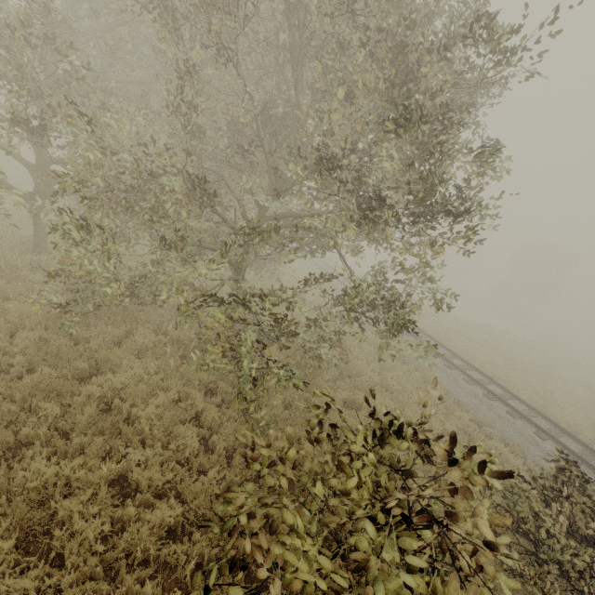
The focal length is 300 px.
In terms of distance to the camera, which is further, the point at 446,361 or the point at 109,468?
the point at 446,361

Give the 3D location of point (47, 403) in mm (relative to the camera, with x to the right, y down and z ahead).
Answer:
(-4464, 1887, 5320)

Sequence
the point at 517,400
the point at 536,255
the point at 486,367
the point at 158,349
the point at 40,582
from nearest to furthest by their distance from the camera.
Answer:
1. the point at 40,582
2. the point at 158,349
3. the point at 517,400
4. the point at 486,367
5. the point at 536,255

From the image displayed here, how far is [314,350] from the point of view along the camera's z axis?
7801 mm

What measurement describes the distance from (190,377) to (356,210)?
5.42 meters

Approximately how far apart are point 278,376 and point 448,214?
4014mm

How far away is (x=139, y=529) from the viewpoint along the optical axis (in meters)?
4.14

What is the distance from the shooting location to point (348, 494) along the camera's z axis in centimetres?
232

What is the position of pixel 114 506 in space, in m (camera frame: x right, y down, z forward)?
(-2.90, 3.31, 4.72)

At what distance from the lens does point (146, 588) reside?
381cm

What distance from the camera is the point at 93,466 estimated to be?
478cm

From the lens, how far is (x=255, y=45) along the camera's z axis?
20.1ft

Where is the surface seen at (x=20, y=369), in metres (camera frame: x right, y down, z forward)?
(-5.76, 1.50, 6.20)

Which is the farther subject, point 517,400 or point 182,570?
point 517,400

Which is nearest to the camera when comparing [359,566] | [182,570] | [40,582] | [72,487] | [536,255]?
[359,566]

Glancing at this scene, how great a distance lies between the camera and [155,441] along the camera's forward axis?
5.75 metres

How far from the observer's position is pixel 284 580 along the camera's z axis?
215 centimetres

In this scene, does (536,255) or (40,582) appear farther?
(536,255)

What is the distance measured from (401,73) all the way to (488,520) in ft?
20.4

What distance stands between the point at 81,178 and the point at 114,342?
4.60 m
